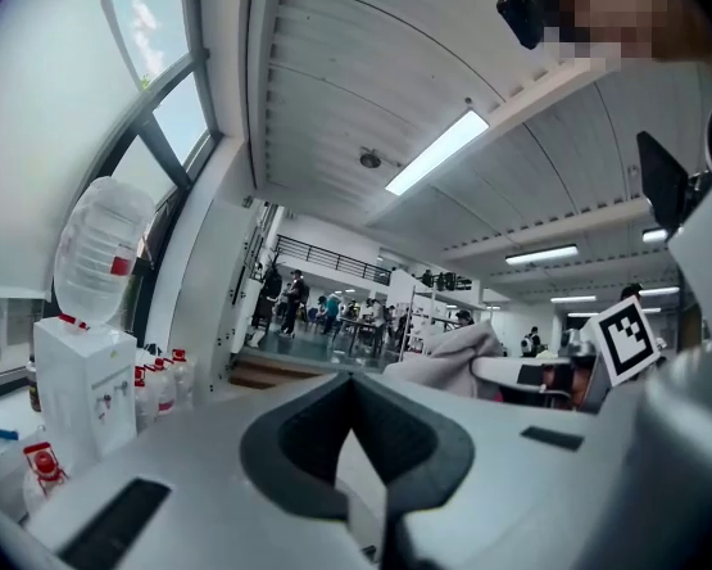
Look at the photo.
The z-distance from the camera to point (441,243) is 12 feet.
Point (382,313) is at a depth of 14 feet.
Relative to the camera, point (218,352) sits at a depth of 5 feet.
